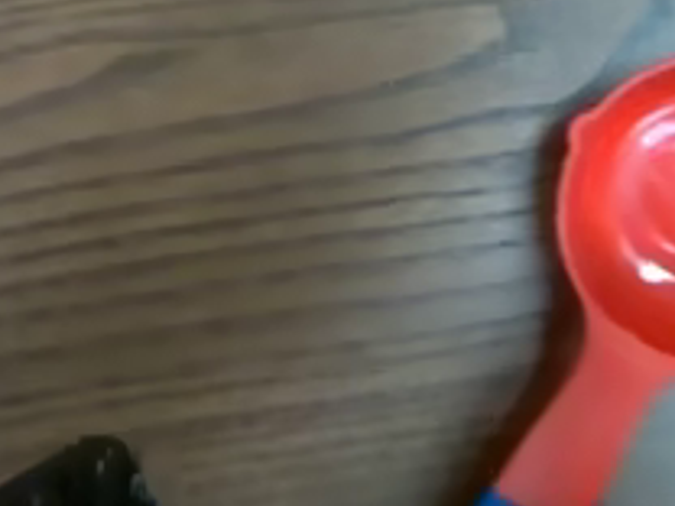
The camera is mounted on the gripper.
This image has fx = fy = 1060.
pixel (358, 306) distance from viewpoint: 24.1 centimeters
pixel (501, 390) depth estimate: 23.7 centimeters
pixel (663, 244) z-depth: 21.4 centimeters
line length pixel (358, 306) to pixel (663, 244): 6.9 centimeters
camera depth of pixel (167, 497): 24.8 centimeters
